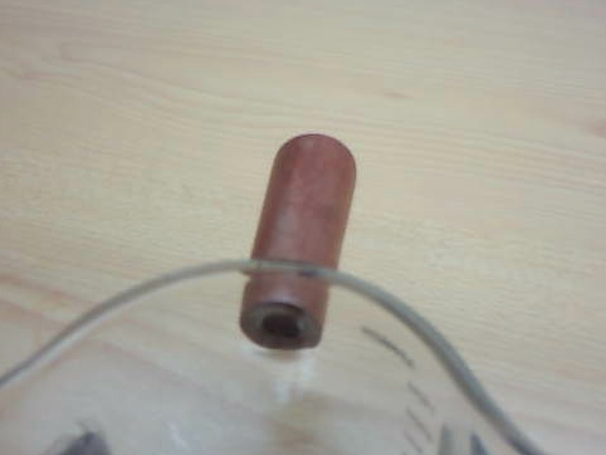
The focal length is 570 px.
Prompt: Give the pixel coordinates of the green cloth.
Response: This image doesn't seem to have a green cloth in it.

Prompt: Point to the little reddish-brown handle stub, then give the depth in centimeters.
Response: 298,243, 10 cm

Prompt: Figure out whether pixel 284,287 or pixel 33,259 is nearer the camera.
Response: Going with pixel 284,287.

